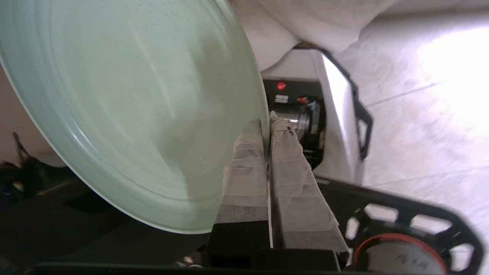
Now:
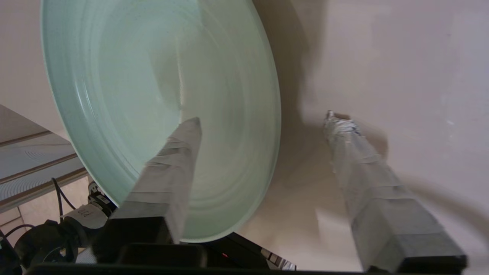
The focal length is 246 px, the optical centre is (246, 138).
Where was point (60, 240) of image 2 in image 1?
[17, 176]
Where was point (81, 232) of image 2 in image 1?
[40, 170]
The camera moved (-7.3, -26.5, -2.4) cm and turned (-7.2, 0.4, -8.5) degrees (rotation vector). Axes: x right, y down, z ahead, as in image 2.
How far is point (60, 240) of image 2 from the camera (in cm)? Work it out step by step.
Match in image 1: (17, 176)
Lens distortion: small
Without the rotation = (17, 176) rotated by (7.2, -0.4, 8.5) degrees = (14, 111)
Shift in y = 111 - 240 = -129 px
Pixels from centre = 111 - 138 = -27 px
Depth = (focal length · move down - pixels from centre · move ahead) / shift = (246 · (-26.5) - (-27) · (-2.4)) / (-129) = (-6519 - 64.8) / (-129) = -6583.8 / (-129) = 51.0 cm
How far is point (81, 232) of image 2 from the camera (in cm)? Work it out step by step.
Match in image 1: (40, 170)
Lens distortion: small
Without the rotation = (40, 170) rotated by (7.2, -0.4, 8.5) degrees = (37, 108)
Shift in y = 108 - 232 = -124 px
Pixels from centre = 108 - 138 = -30 px
Depth = (focal length · move down - pixels from centre · move ahead) / shift = (246 · (-26.5) - (-30) · (-2.4)) / (-124) = (-6519 - 72) / (-124) = -6591 / (-124) = 53.2 cm
